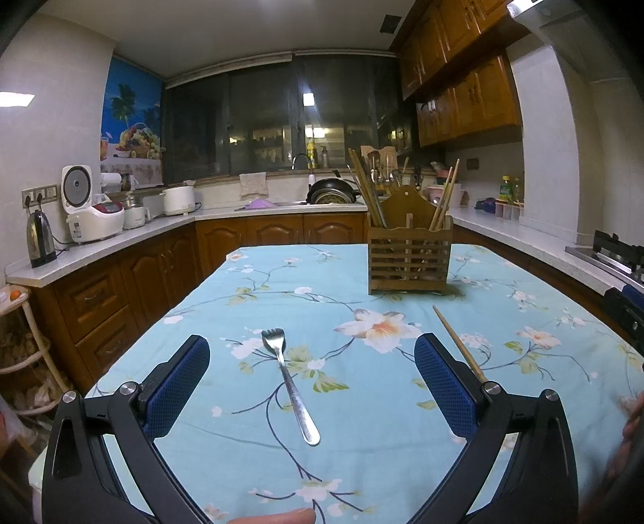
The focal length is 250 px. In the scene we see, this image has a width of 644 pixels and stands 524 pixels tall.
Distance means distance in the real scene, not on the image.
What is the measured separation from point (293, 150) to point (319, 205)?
0.838 m

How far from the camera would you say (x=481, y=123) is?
89.9 centimetres

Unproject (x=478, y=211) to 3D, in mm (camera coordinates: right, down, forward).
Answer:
(990, -315, 1193)

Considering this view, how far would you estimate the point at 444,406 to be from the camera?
0.072m

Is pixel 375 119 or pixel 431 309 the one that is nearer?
pixel 431 309

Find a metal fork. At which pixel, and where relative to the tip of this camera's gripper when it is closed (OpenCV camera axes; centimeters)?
(289, 379), offset (-2.0, 8.0, 10.1)

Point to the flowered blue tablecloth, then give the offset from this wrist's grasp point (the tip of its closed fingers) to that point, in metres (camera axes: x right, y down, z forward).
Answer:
(362, 443), offset (0.041, 0.103, 0.023)

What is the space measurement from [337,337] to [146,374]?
23.6cm

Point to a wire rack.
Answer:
(20, 343)

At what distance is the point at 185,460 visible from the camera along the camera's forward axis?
0.128 meters

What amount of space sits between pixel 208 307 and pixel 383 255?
0.299m

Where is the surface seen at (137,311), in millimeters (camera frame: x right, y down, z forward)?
(-769, 208, 906)

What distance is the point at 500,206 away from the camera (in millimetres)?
963

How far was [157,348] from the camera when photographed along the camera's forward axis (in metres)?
0.266

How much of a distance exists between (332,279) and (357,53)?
7.371 feet

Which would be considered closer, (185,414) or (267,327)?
(185,414)

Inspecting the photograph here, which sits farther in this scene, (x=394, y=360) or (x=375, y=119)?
(x=375, y=119)

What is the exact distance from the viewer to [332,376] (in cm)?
23.3

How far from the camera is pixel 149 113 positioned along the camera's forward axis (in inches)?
63.17

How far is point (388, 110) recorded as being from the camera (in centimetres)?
179.0

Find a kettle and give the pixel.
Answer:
(40, 239)
